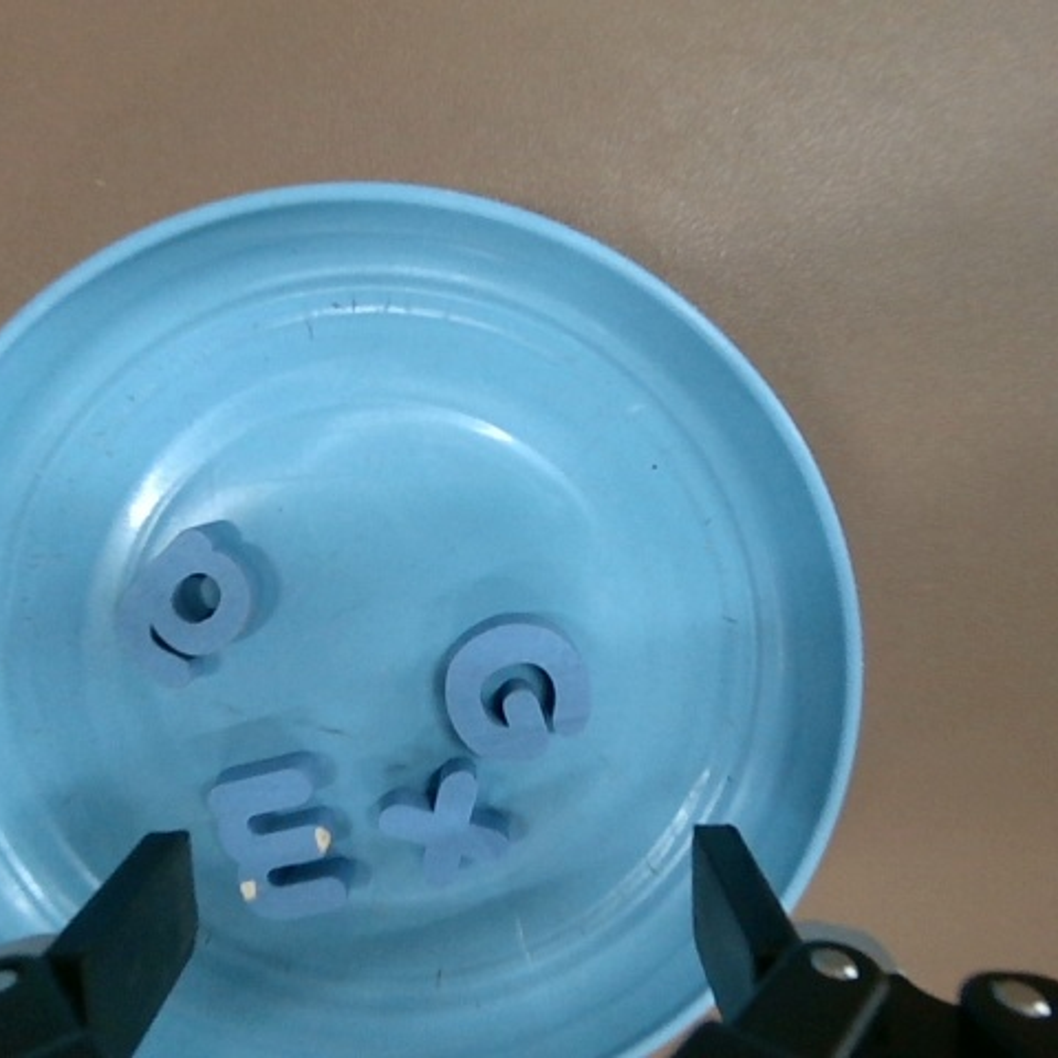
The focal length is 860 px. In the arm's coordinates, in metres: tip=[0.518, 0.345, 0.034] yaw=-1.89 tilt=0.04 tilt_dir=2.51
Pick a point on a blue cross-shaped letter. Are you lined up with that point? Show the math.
Blue cross-shaped letter: pixel (457, 832)
Where the gripper would land: (450, 783)
Error right in the image ≈ 0.001 m
Error up in the image ≈ -0.013 m
Image right, in the arm's axes = (cos(yaw), sin(yaw)) = (cos(-1.89), sin(-1.89)) = (-0.314, -0.949)
Image up, in the arm's axes = (-sin(yaw), cos(yaw)) = (0.949, -0.314)
Move = error right × image right + error up × image up = 0.001 × (-0.314, -0.949) + (-0.013) × (0.949, -0.314) = (-0.013, 0.003) m
Goal = tip + move = (0.518, 0.345) + (-0.013, 0.003) = (0.505, 0.348) m
Length of the move = √((-0.013)² + 0.003²) = 0.013 m
Lined up (within 0.02 m)? 0.013 < 0.02, so yes
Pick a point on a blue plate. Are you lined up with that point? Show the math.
Blue plate: pixel (452, 419)
Where the gripper would land: (450, 783)
Error right in the image ≈ 0.002 m
Error up in the image ≈ 0.081 m
Image right, in the arm's axes = (cos(yaw), sin(yaw)) = (cos(-1.89), sin(-1.89)) = (-0.314, -0.949)
Image up, in the arm's axes = (-sin(yaw), cos(yaw)) = (0.949, -0.314)
Move = error right × image right + error up × image up = 0.002 × (-0.314, -0.949) + 0.081 × (0.949, -0.314) = (0.076, -0.027) m
Goal = tip + move = (0.518, 0.345) + (0.076, -0.027) = (0.594, 0.318) m
Length of the move = √(0.076² + (-0.027)²) = 0.081 m
Lined up (within 0.02 m)? 0.081 ≥ 0.02, so no
